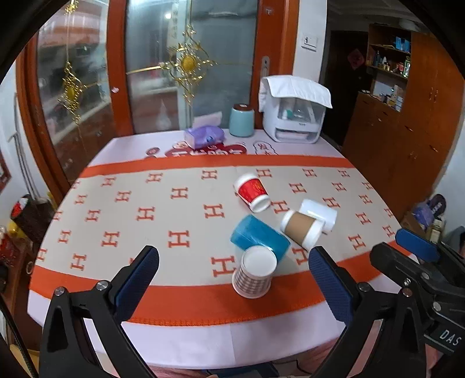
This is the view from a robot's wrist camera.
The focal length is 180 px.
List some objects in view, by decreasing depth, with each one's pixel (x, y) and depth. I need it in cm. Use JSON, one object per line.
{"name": "blue cup", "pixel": [241, 123], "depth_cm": 70.9}
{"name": "white plastic storage box", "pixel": [293, 108], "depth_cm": 65.7}
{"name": "purple tissue pack", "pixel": [199, 137], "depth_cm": 63.3}
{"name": "white cloth", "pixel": [278, 86], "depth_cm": 56.6}
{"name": "red paper cup", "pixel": [248, 186], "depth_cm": 41.8}
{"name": "white cup", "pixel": [313, 209], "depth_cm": 38.2}
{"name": "brown and white cup", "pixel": [305, 230], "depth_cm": 33.2}
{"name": "blue cup", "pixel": [250, 231], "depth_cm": 32.1}
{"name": "checkered paper cup", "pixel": [252, 279], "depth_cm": 24.3}

